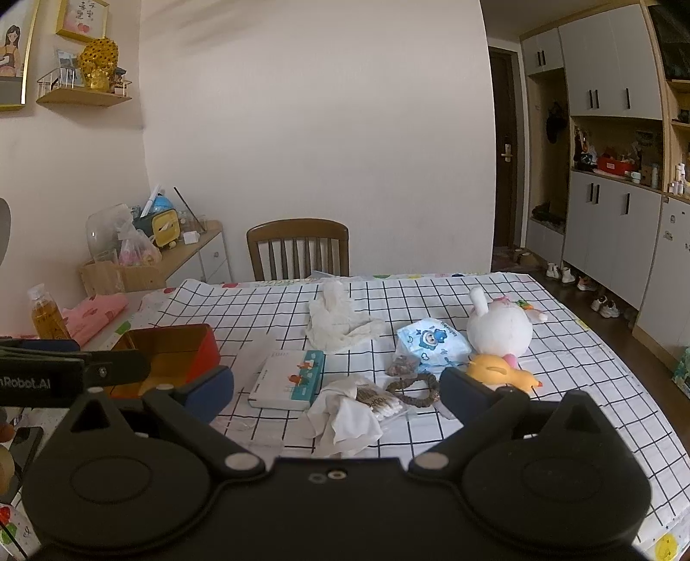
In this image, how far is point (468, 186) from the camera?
1329mm

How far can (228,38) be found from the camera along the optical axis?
1004mm

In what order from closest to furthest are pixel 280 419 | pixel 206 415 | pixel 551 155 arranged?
pixel 206 415, pixel 280 419, pixel 551 155

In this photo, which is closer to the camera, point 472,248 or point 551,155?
point 472,248

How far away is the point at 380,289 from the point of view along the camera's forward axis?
2.356 ft

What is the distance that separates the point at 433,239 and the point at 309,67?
3.120 ft

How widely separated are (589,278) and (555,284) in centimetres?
32.3

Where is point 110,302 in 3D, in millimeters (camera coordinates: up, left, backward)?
(-20, 601, -686)

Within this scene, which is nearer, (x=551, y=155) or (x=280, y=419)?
(x=280, y=419)

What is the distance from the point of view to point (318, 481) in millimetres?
52

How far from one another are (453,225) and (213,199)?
3.613 ft

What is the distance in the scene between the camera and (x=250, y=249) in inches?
53.33

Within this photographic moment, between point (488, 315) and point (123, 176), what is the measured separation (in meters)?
1.37

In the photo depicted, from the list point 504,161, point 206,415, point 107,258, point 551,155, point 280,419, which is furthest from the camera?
point 504,161

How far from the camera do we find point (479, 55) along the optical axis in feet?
3.44

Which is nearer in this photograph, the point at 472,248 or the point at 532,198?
the point at 472,248

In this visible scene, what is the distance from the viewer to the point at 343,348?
1.715ft

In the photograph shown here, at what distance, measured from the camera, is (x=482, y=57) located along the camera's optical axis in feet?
3.46

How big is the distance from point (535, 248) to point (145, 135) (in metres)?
3.24

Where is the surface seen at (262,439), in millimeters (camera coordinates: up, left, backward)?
(-176, 94, -356)

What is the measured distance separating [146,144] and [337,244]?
1023 mm

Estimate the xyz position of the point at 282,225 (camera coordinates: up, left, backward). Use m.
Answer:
(0.290, 0.238, -1.304)

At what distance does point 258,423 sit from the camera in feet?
1.24
